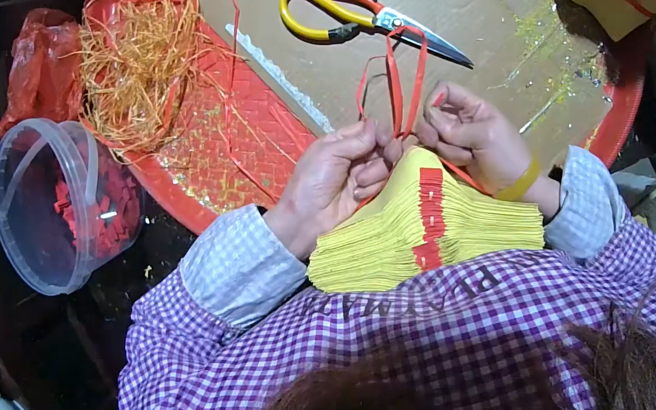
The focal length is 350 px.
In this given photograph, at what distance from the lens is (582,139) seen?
1.089 feet

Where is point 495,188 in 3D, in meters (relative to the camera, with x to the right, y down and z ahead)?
(0.142, -0.013, 0.277)

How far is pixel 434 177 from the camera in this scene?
250 mm

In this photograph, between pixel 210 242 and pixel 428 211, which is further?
pixel 210 242

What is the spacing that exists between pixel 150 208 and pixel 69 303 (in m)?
0.263

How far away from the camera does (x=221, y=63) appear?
1.262 ft

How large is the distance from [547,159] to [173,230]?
483 mm

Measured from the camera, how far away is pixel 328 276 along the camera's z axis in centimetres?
27.5

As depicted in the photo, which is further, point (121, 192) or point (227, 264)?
point (121, 192)

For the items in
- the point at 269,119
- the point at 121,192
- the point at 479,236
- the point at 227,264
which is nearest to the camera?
the point at 479,236

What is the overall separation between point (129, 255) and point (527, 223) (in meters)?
0.508

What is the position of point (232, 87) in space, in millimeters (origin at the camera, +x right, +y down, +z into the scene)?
(-113, -138, 391)

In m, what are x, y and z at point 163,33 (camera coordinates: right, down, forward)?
(-0.207, -0.213, 0.370)

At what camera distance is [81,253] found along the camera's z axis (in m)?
0.315

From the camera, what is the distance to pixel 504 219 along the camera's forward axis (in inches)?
9.52

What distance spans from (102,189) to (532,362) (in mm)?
542

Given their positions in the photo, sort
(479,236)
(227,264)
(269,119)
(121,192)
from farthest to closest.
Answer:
(121,192) → (269,119) → (227,264) → (479,236)

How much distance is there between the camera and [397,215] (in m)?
0.257

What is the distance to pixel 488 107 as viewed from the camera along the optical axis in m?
0.273

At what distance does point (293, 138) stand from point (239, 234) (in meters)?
0.139

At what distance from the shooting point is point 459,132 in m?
0.277

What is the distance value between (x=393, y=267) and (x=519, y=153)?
13.8 centimetres

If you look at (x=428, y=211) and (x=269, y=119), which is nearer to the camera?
(x=428, y=211)
